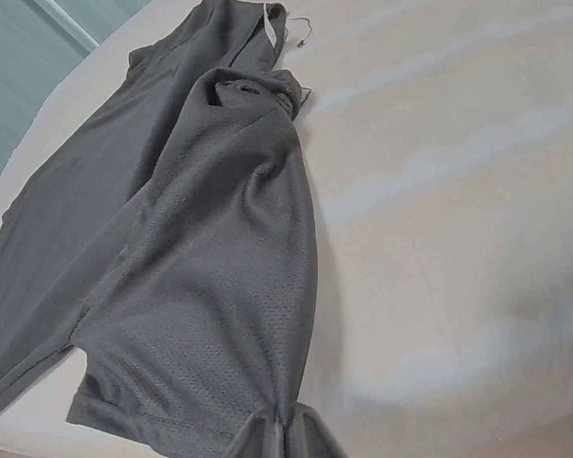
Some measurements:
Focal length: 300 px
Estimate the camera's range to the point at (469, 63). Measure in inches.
It's 5.5 in away.
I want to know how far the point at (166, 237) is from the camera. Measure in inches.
5.7 in, roughly.
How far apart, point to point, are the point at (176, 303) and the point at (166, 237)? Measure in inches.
~1.4 in
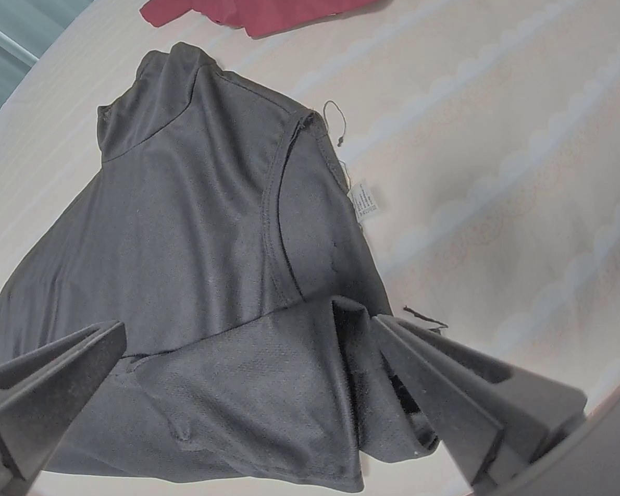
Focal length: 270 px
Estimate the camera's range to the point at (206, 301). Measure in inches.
It's 7.4 in away.
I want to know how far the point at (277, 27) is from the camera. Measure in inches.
8.3 in, roughly.
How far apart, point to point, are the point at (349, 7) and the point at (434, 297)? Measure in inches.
~9.5 in
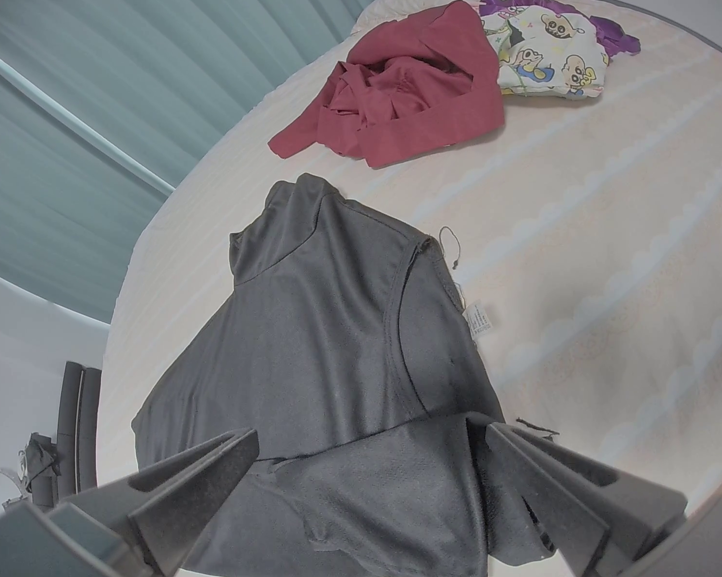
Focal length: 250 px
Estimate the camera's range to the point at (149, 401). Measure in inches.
It's 13.2 in away.
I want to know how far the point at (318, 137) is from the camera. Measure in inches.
14.0 in, roughly.
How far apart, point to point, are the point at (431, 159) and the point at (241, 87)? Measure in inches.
~56.3 in
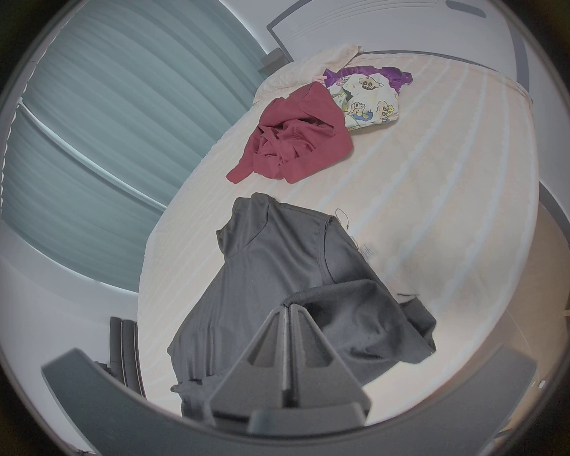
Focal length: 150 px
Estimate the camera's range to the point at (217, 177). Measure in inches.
It's 24.8 in away.
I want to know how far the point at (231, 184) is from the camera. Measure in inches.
20.2 in, roughly.
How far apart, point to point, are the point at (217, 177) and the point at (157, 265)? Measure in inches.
~23.0 in
